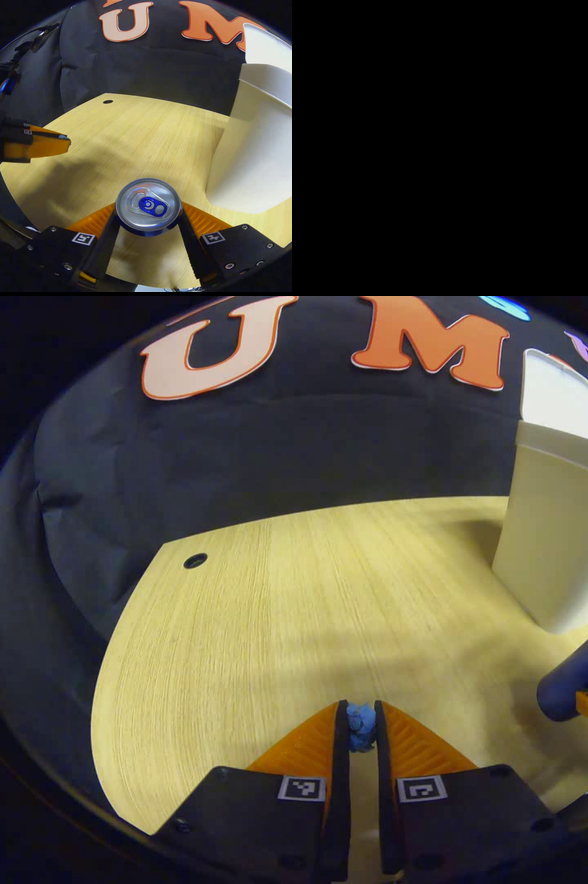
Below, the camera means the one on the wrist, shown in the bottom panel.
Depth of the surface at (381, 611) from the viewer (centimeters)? 42.4 cm
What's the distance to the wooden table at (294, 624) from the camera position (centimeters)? 44.4 cm
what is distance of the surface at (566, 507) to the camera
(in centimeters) 19.7 cm
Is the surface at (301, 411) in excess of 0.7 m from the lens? no
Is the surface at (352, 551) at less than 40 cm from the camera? no
